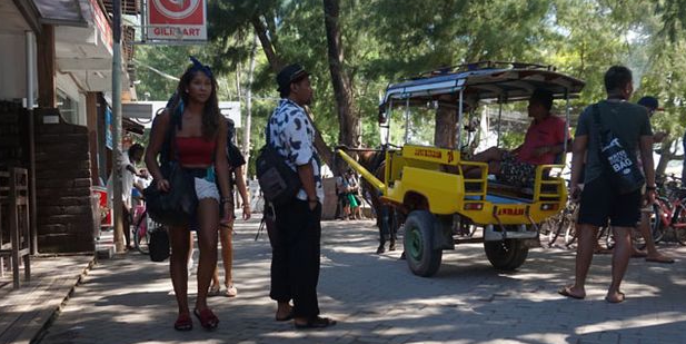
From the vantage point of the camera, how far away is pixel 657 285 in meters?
6.00

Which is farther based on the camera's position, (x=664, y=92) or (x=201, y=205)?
(x=664, y=92)

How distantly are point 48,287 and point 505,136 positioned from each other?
22.0 meters

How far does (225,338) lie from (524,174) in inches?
148

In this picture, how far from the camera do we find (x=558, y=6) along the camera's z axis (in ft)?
40.5

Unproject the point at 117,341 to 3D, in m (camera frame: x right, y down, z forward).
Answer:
(-1.47, 1.10, 4.10)

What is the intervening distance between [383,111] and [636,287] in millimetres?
3383

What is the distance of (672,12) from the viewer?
8.84 metres

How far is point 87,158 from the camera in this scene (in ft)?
26.6

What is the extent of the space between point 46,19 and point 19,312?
16.2ft

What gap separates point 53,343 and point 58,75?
9.80 m

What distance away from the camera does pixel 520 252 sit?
6737mm

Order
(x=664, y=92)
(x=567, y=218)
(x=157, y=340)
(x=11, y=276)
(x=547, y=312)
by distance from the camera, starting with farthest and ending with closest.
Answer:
(x=664, y=92)
(x=567, y=218)
(x=11, y=276)
(x=547, y=312)
(x=157, y=340)

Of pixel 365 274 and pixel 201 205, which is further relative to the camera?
pixel 365 274

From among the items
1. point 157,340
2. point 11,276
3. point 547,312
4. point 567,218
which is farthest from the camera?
point 567,218

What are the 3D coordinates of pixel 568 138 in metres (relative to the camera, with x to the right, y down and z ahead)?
(2.30, -0.34, 6.66)

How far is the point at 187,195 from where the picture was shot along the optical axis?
413 cm

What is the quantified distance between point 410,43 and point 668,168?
2013 cm

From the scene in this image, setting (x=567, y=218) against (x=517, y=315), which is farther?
(x=567, y=218)

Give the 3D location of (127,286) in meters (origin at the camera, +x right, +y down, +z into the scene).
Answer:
(-2.09, 1.11, 6.13)

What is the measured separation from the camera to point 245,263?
781 cm

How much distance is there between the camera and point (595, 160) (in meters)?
5.24

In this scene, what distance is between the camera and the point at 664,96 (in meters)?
18.1
